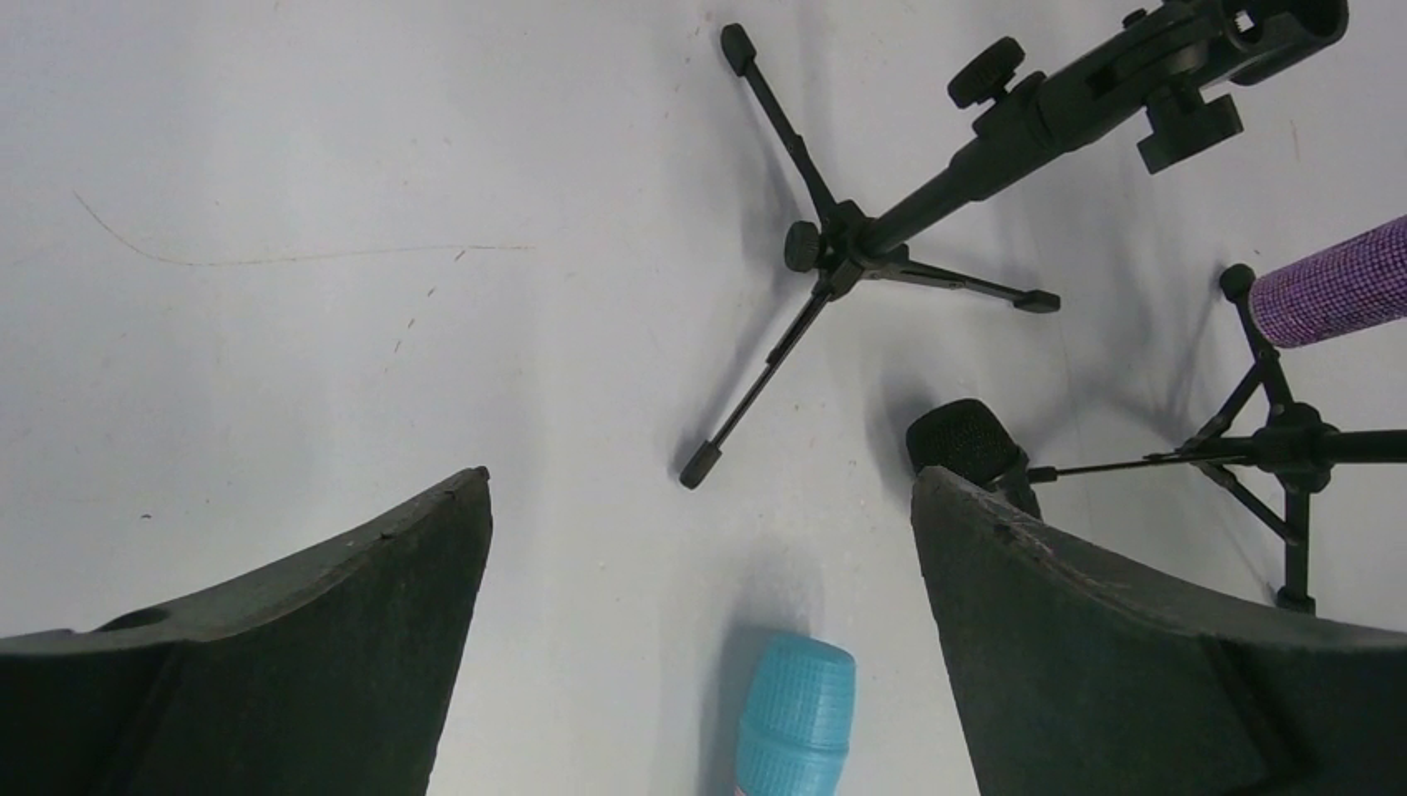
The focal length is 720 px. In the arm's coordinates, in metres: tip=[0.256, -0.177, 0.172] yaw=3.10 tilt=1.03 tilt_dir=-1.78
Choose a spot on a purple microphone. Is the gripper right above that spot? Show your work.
Purple microphone: pixel (1336, 294)
Spot straight below the gripper: (606, 494)
Offset right in the picture ≈ 0.290 m
Offset up in the picture ≈ 0.079 m
Picture right, in the arm's axes = (cos(yaw), sin(yaw)) = (cos(3.10), sin(3.10)) = (-0.999, 0.042)
Picture up, in the arm's axes = (-sin(yaw), cos(yaw)) = (-0.042, -0.999)
Move = offset right × picture right + offset up × picture up = 0.290 × (-0.999, 0.042) + 0.079 × (-0.042, -0.999) = (-0.293, -0.067) m
New position = tip + move = (0.256, -0.177) + (-0.293, -0.067) = (-0.037, -0.244) m
Length of the move = √((-0.293)² + (-0.067)²) = 0.301 m
Lined up (within 0.02 m)? 0.301 ≥ 0.02, so no
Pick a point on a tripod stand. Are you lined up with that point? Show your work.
Tripod stand: pixel (1296, 448)
Spot straight below the gripper: (606, 494)
Offset right in the picture ≈ 0.306 m
Offset up in the picture ≈ 0.018 m
Picture right, in the arm's axes = (cos(yaw), sin(yaw)) = (cos(3.10), sin(3.10)) = (-0.999, 0.042)
Picture up, in the arm's axes = (-sin(yaw), cos(yaw)) = (-0.042, -0.999)
Move = offset right × picture right + offset up × picture up = 0.306 × (-0.999, 0.042) + 0.018 × (-0.042, -0.999) = (-0.306, -0.005) m
New position = tip + move = (0.256, -0.177) + (-0.306, -0.005) = (-0.050, -0.182) m
Length of the move = √((-0.306)² + (-0.005)²) = 0.306 m
Lined up (within 0.02 m)? 0.306 ≥ 0.02, so no
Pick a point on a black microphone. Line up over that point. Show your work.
Black microphone: pixel (959, 440)
Spot straight below the gripper: (606, 494)
Offset right in the picture ≈ 0.147 m
Offset up in the picture ≈ 0.021 m
Picture right, in the arm's axes = (cos(yaw), sin(yaw)) = (cos(3.10), sin(3.10)) = (-0.999, 0.042)
Picture up, in the arm's axes = (-sin(yaw), cos(yaw)) = (-0.042, -0.999)
Move = offset right × picture right + offset up × picture up = 0.147 × (-0.999, 0.042) + 0.021 × (-0.042, -0.999) = (-0.148, -0.015) m
New position = tip + move = (0.256, -0.177) + (-0.148, -0.015) = (0.108, -0.192) m
Length of the move = √((-0.148)² + (-0.015)²) = 0.149 m
Lined up already (within 0.02 m)? 0.149 ≥ 0.02, so no
